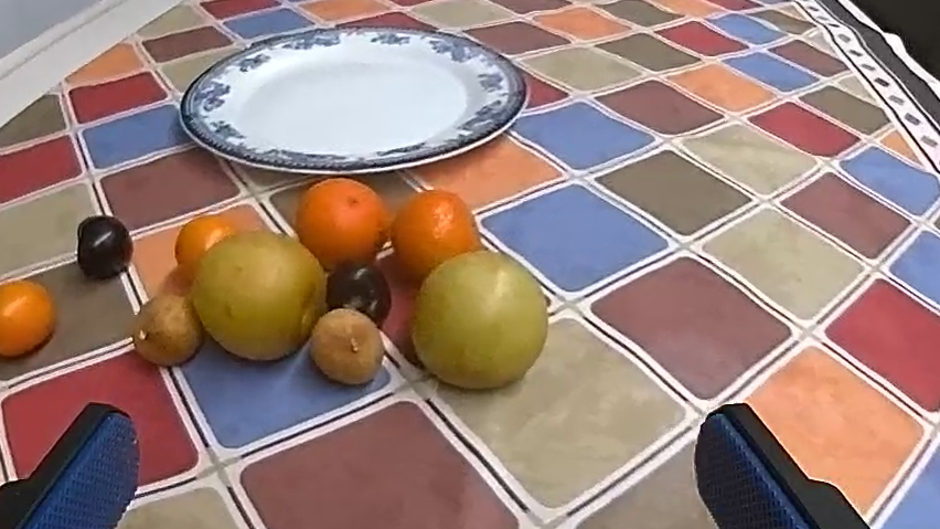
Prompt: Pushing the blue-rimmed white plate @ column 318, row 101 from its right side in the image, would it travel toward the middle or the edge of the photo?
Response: the edge

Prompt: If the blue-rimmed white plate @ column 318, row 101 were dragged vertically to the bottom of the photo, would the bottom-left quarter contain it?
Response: yes

